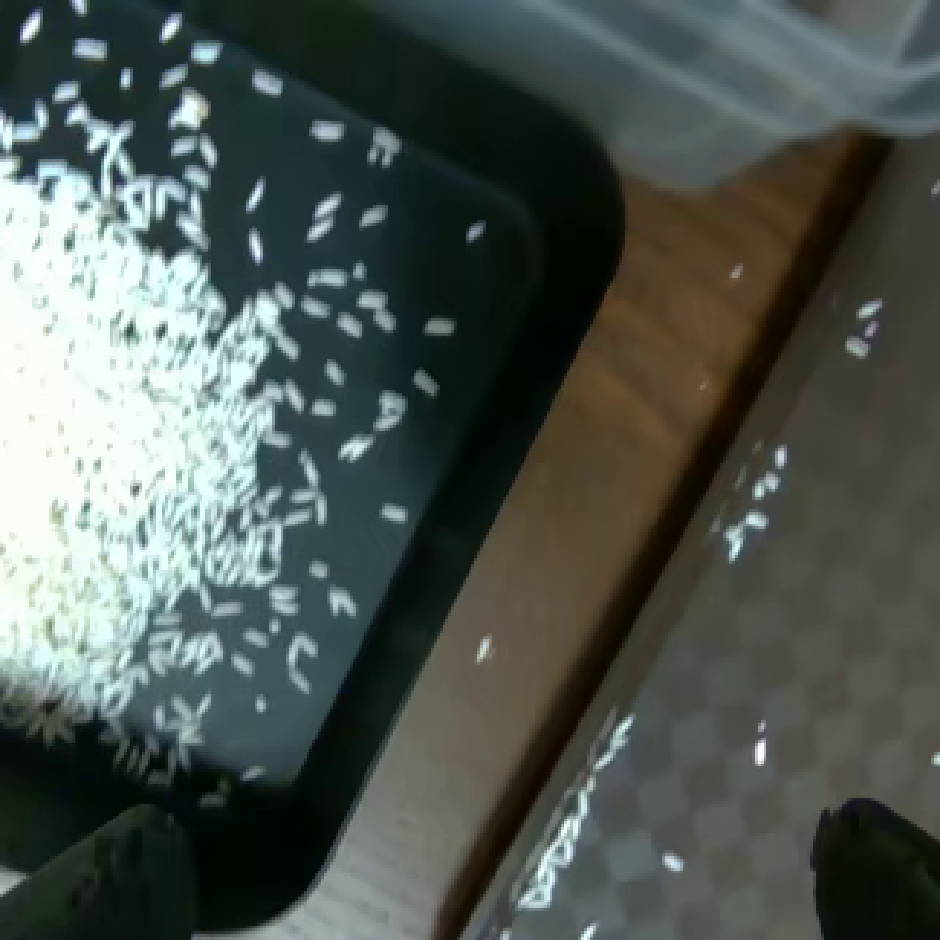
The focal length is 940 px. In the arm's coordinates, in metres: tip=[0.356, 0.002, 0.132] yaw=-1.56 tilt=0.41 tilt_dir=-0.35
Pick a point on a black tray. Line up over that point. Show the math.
Black tray: at (519, 322)
Going straight down, the gripper lands at: (413, 639)
Error right in the picture ≈ 0.027 m
Error up in the picture ≈ 0.073 m
Picture right, in the arm's axes = (cos(yaw), sin(yaw)) = (cos(-1.56), sin(-1.56)) = (0.011, -1.000)
Picture up, in the arm's axes = (-sin(yaw), cos(yaw)) = (1.000, 0.011)
Move = error right * picture right + error up * picture up = 0.027 * (0.011, -1.000) + 0.073 * (1.000, 0.011) = (0.073, -0.026) m
Goal = tip + move = (0.356, 0.002) + (0.073, -0.026) = (0.429, -0.024) m
Distance to move = sqrt(0.073^2 + (-0.026)^2) = 0.077 m
Lined up to begin with (within 0.02 m)? 0.077 >= 0.02, so no
